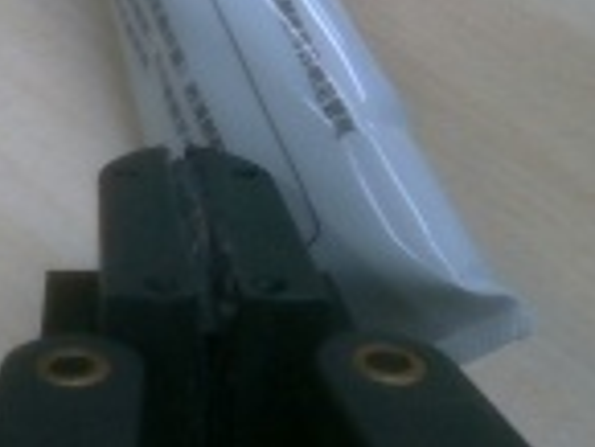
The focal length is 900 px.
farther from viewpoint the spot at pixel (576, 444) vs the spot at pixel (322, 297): The spot at pixel (576, 444)
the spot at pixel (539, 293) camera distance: 5.5 inches
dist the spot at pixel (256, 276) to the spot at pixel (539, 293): 2.8 inches
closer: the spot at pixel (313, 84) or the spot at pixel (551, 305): The spot at pixel (313, 84)
